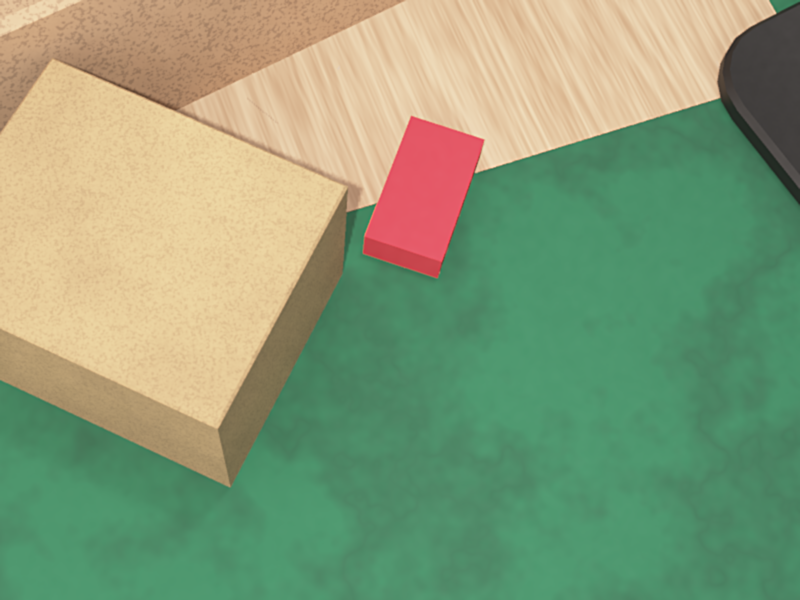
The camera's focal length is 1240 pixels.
A string stretched from point (28, 363) to the box at (157, 268) would measure 4.8 centimeters.
The segment joining the block at (423, 196) and point (427, 390) has a length of 6.3 centimeters.
Looking through the camera, the box at (157, 268) is about 33.1 centimeters away.
The camera sees point (28, 363) at a depth of 34.3 centimeters.
The block at (423, 196) appears at a camera distance of 39.9 centimeters.
The straight-line distance between point (774, 122) and point (729, 172) is 2.2 centimeters.
The scene depth at point (427, 390) is 38.7 centimeters.
In this image, the depth of point (729, 172) is roughly 42.6 centimeters.
